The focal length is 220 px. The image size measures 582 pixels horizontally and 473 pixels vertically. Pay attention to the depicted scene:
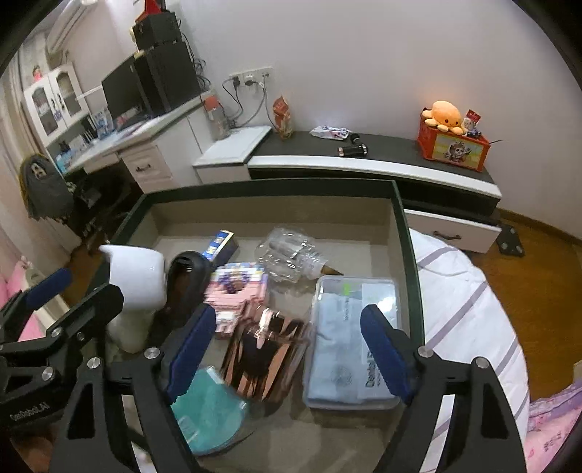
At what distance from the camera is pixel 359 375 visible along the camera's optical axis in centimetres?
11.0

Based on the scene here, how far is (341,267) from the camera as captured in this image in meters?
0.192

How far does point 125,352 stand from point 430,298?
286 mm

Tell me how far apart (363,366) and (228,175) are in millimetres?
1046

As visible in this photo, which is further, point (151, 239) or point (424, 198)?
point (424, 198)

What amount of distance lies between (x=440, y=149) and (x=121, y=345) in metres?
1.136

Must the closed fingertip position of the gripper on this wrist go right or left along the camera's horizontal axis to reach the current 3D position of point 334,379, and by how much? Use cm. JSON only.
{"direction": "right", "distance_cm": 2.7}

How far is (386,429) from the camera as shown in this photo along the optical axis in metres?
0.104

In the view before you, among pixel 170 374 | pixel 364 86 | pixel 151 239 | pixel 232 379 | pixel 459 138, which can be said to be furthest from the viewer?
pixel 364 86

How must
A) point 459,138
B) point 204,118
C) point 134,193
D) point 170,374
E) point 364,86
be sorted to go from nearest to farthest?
point 170,374 < point 459,138 < point 364,86 < point 204,118 < point 134,193

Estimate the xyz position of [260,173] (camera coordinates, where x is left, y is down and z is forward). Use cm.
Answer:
(11.6, -34.1, 97.1)

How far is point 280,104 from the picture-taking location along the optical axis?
3.073 feet

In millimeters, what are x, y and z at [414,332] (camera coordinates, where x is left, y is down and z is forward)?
(-72, 47, 106)

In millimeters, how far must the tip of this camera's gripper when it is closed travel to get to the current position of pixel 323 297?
29

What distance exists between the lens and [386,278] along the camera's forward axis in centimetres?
14.5

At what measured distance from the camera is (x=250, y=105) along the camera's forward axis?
1.043 metres

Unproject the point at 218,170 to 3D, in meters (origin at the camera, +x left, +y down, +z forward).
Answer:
(0.331, -0.378, 1.000)

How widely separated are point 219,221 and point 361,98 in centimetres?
103.4

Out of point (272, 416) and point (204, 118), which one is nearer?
point (272, 416)

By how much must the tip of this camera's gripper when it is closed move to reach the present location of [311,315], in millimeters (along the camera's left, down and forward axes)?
(-16, 7, 14)

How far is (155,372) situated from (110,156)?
1302 millimetres

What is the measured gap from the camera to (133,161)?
84.5 centimetres

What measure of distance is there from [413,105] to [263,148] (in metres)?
0.789

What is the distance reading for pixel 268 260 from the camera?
18.1 centimetres

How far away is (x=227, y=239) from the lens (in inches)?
8.23

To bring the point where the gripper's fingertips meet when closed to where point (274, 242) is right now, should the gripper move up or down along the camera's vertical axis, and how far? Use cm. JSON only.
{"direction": "up", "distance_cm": 4.2}

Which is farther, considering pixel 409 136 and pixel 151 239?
pixel 409 136
